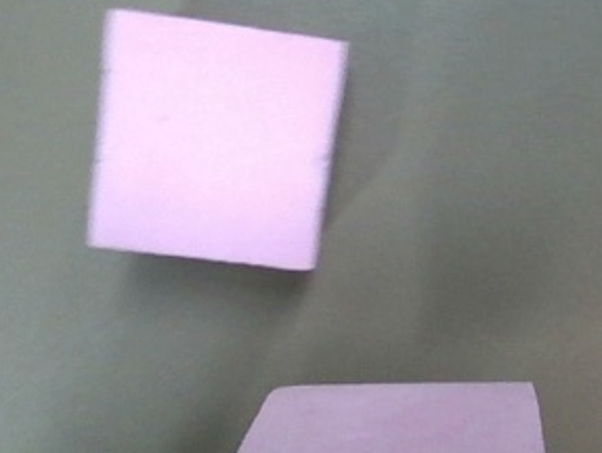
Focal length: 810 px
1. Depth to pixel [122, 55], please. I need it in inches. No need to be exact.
Roughly 9 in.
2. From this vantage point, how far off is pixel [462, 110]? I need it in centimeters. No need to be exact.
Roughly 27 cm.
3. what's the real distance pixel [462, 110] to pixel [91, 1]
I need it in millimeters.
Roughly 125 mm in a straight line.
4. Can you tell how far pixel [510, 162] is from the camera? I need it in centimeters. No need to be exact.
Somewhere near 27 cm.
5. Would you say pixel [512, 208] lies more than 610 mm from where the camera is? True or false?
False
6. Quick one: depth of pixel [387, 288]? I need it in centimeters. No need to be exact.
28 cm or so.
